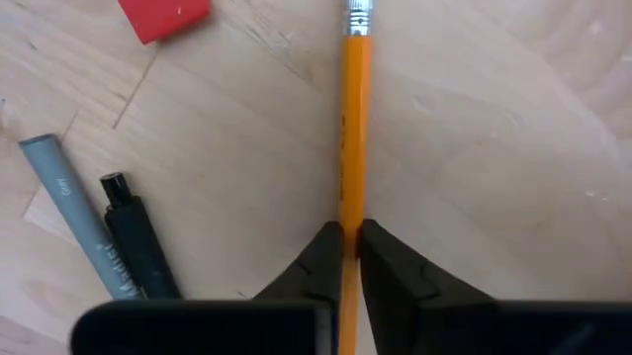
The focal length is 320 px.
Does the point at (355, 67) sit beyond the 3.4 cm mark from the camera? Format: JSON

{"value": true}

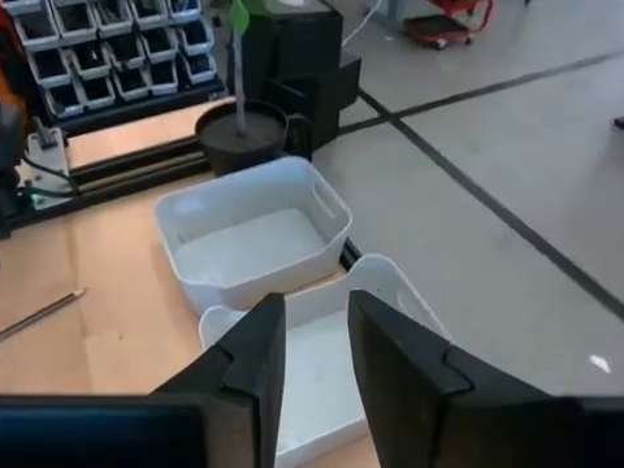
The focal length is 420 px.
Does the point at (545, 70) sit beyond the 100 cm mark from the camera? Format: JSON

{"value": true}

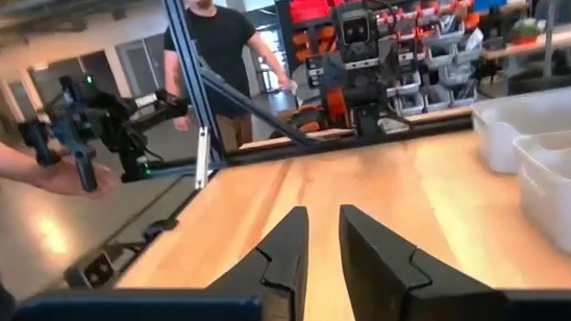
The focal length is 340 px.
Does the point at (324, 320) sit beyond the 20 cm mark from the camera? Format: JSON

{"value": true}

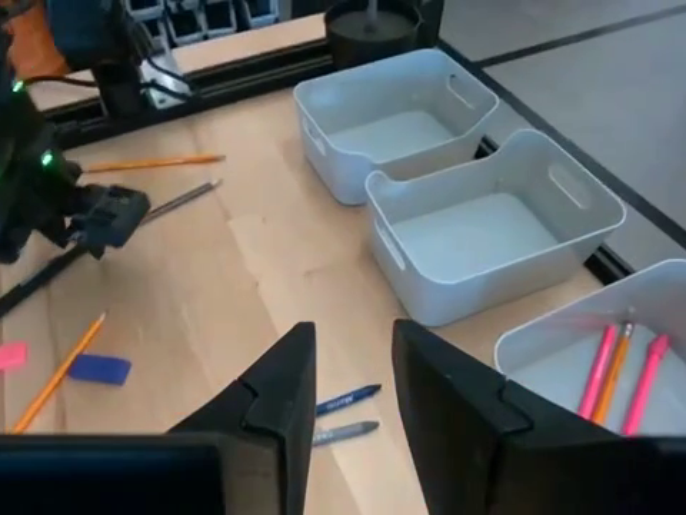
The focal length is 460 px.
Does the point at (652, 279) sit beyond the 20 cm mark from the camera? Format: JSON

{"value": true}

